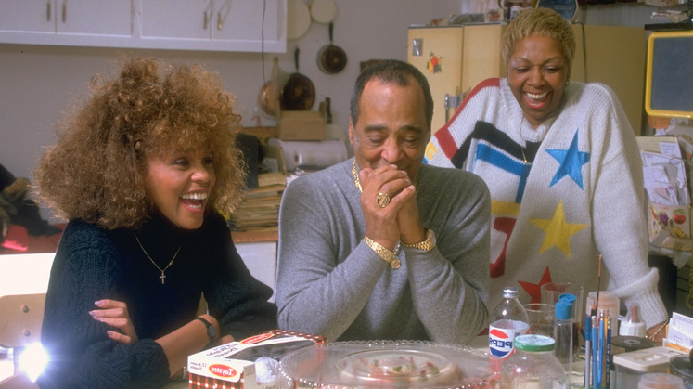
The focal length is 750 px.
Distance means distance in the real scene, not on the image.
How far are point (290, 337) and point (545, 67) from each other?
110 cm

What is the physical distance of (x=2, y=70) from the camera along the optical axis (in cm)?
397

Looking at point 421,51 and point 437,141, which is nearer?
point 437,141

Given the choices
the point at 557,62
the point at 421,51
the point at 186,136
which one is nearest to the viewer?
the point at 186,136

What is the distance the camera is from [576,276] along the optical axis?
6.82 feet

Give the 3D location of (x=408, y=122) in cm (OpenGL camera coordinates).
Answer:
(13, 15, -160)

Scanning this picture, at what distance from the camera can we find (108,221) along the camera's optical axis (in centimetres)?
158

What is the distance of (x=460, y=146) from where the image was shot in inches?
86.6

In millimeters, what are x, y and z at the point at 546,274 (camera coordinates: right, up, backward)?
(559, -223, -2089)

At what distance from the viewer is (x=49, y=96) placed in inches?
161

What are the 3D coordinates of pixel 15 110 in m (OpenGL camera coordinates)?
(-1.76, 0.44, -4.01)

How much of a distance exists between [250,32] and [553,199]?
2578 millimetres

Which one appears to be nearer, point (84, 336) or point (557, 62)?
point (84, 336)

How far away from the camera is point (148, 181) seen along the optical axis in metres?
1.65

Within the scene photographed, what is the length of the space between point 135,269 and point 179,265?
12 cm

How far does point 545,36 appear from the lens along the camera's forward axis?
2011 mm

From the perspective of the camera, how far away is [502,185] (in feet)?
6.99

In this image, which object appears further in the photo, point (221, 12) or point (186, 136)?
point (221, 12)

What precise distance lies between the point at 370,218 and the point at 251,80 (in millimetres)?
3099

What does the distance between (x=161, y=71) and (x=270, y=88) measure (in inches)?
109

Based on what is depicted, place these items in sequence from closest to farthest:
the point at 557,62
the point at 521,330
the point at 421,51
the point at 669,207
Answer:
the point at 521,330, the point at 557,62, the point at 669,207, the point at 421,51

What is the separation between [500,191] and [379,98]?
68 centimetres

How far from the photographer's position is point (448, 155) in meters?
2.21
